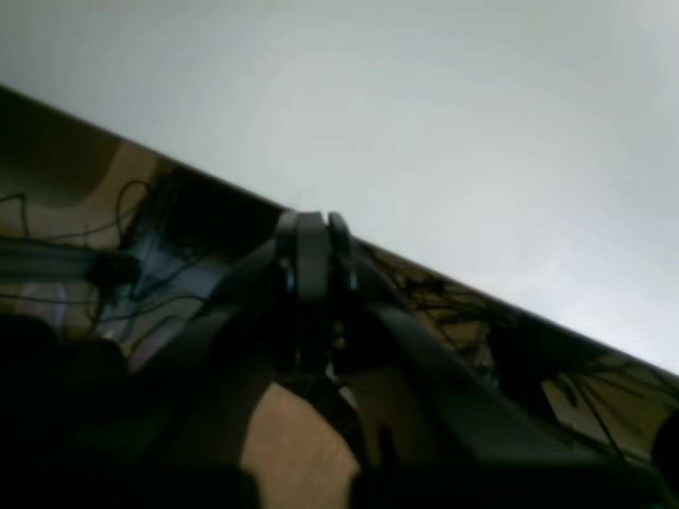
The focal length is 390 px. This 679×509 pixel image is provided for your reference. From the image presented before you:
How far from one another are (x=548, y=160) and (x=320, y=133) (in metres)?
0.111

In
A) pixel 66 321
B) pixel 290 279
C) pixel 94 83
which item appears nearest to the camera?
pixel 290 279

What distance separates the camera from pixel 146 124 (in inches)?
7.33

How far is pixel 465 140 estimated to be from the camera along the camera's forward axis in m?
0.194

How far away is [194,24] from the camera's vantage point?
0.194 meters

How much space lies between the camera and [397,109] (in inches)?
7.66

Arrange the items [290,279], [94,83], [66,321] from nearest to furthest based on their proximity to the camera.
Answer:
1. [290,279]
2. [94,83]
3. [66,321]

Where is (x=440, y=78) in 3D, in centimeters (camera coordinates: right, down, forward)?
(5.0, -8.8, 19.7)

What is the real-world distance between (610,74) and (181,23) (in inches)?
8.55

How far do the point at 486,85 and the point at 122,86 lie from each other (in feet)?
0.600

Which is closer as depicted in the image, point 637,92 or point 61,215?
point 637,92

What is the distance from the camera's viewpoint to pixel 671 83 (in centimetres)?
20.0

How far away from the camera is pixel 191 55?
19.2cm

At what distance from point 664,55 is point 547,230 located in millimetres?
107

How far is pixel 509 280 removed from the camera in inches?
7.47

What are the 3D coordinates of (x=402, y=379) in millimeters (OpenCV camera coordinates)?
(11, 22, 68)

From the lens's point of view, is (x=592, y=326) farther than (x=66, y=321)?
No

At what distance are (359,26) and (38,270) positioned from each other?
58.7 cm

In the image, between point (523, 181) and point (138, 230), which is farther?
point (138, 230)

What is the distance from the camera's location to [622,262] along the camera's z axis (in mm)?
192

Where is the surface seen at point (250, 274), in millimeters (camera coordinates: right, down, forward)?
(-21, 5, 90)

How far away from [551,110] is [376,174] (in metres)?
0.091

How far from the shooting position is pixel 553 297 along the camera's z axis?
7.48 inches
